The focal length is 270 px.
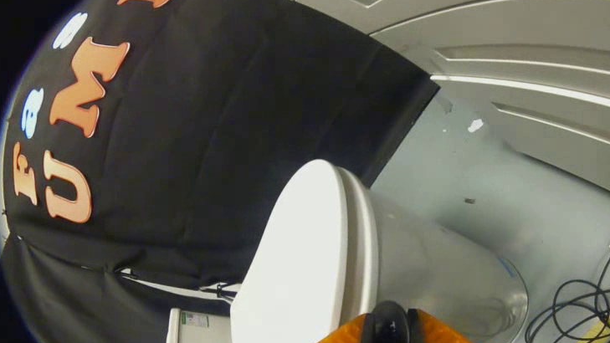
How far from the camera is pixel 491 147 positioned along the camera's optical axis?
17.81 inches

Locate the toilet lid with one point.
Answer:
[299,265]

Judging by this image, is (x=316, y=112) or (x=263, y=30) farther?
(x=316, y=112)

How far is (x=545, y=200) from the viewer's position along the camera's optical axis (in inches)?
12.26

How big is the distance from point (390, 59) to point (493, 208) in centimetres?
85.0

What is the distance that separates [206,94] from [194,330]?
0.863m

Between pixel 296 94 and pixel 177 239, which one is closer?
pixel 296 94

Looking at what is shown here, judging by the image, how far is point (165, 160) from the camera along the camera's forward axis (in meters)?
1.020

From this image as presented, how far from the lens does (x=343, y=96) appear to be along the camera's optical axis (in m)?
1.056

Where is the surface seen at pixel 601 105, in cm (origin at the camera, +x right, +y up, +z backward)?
(22.4, 7.7, -10.9)

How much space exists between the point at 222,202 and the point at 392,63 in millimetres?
994

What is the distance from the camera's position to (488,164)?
0.448 m

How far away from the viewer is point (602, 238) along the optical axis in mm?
187

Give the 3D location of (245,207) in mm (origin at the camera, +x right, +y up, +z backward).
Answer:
(-287, -184, -1244)

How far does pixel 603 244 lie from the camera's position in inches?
7.13

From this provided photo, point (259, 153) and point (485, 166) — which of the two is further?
point (259, 153)

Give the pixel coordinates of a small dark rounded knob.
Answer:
(391, 332)

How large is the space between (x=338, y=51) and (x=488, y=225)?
0.877m

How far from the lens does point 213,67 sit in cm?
88.8
